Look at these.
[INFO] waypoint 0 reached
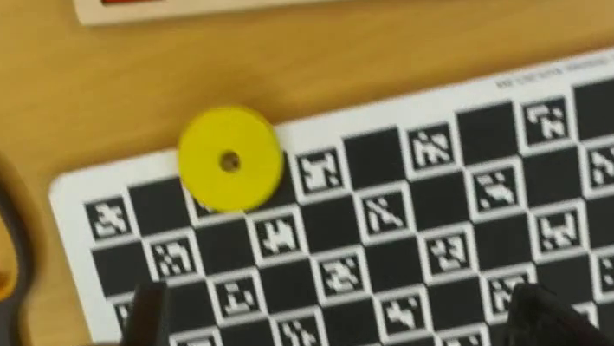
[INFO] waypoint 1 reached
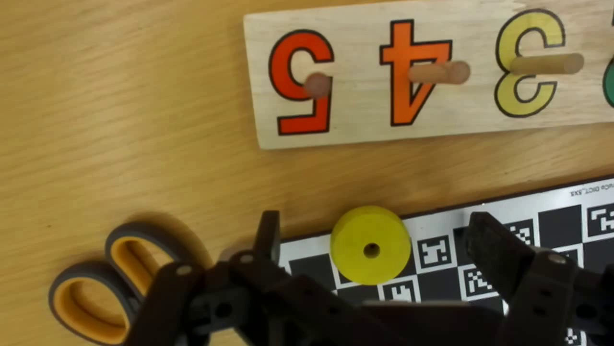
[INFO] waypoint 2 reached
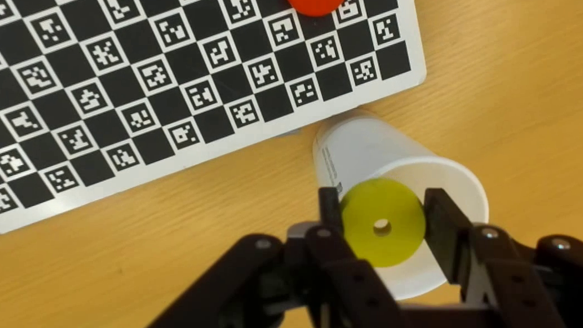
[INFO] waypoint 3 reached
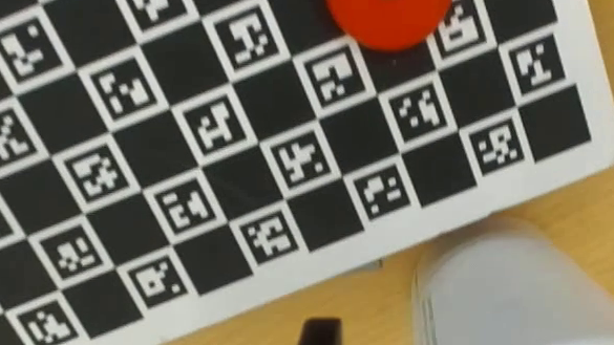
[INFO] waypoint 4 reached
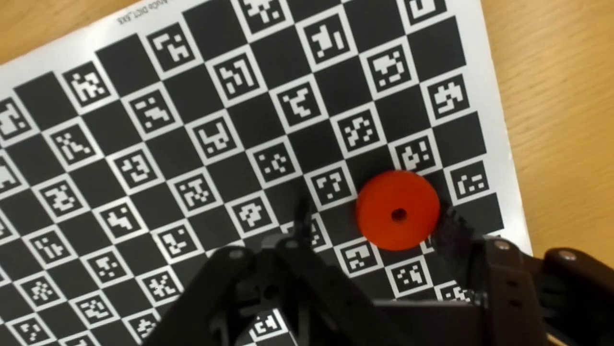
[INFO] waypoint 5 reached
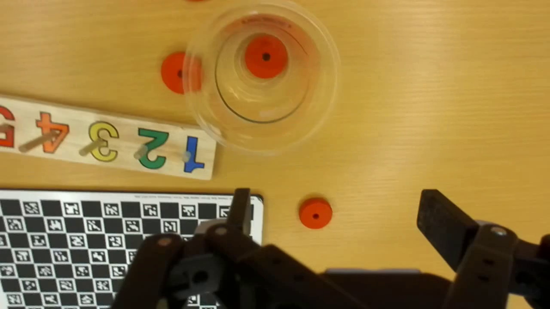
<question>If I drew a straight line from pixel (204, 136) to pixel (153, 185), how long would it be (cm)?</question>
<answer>8.4</answer>
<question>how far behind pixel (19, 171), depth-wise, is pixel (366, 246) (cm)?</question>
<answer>6.4</answer>
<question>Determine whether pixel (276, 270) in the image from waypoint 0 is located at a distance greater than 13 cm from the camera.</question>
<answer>Yes.</answer>
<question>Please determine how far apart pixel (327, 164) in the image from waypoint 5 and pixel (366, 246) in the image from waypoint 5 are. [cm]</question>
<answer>12.5</answer>
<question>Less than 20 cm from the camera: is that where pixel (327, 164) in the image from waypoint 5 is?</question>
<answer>No.</answer>
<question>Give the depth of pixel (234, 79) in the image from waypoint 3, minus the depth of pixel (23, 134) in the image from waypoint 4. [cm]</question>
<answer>8.6</answer>
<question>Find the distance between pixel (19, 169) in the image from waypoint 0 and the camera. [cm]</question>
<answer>22.3</answer>
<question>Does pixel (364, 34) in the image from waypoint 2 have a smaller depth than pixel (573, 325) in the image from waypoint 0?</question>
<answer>No.</answer>
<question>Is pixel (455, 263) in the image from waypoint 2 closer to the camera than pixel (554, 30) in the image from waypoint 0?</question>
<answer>Yes.</answer>
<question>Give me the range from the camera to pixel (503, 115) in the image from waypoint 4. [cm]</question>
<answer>15.3</answer>
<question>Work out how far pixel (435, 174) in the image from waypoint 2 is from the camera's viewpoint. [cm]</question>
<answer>20.1</answer>
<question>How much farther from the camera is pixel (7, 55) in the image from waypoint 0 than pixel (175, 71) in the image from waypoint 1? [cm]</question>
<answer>6.7</answer>
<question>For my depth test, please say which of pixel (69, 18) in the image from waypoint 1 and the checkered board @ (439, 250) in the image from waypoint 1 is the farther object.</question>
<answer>checkered board @ (439, 250) in the image from waypoint 1</answer>
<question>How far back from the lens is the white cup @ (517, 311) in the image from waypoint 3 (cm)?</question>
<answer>19.1</answer>
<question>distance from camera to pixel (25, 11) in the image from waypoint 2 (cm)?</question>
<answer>21.7</answer>
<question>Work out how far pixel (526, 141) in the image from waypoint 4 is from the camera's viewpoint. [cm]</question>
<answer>16.5</answer>
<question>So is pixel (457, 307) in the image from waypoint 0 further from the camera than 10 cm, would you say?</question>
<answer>Yes.</answer>
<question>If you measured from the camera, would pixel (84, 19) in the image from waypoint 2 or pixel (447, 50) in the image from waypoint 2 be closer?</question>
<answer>pixel (84, 19) in the image from waypoint 2</answer>
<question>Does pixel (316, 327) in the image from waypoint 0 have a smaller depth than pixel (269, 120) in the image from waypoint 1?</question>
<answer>No.</answer>
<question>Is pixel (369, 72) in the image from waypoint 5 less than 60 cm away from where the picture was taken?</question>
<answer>Yes.</answer>
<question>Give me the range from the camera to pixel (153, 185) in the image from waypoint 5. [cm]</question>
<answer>33.4</answer>
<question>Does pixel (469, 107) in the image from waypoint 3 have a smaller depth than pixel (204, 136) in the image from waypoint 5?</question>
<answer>Yes.</answer>
